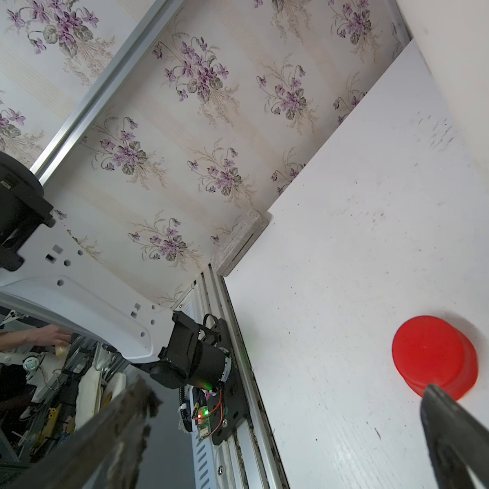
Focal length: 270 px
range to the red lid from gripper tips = 0.215 m
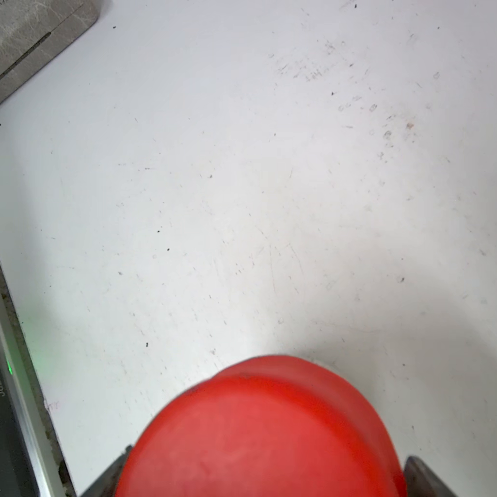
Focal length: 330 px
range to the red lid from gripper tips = 0.033 m
